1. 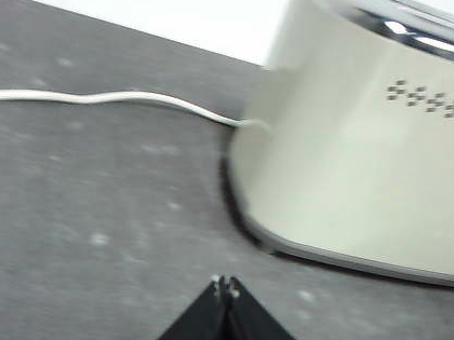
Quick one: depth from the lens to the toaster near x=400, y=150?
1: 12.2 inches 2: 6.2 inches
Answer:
1
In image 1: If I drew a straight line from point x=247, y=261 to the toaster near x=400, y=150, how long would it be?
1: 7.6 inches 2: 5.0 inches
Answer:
2
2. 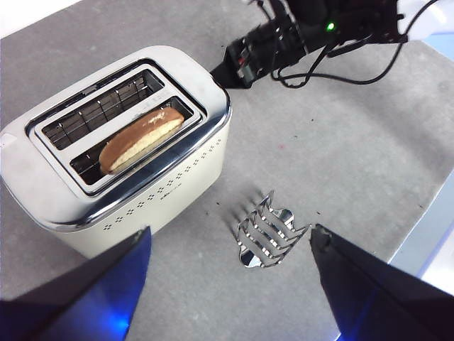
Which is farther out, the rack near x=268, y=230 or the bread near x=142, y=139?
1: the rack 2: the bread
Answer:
1
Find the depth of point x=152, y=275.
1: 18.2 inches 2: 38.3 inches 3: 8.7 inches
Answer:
1
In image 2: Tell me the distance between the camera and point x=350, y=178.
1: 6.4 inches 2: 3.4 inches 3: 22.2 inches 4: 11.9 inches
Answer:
3
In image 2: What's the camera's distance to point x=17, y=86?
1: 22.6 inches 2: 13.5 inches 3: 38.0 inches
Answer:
1
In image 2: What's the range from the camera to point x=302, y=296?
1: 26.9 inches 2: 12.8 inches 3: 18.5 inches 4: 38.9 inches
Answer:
3
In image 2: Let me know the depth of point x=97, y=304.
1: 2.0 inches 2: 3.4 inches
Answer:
2
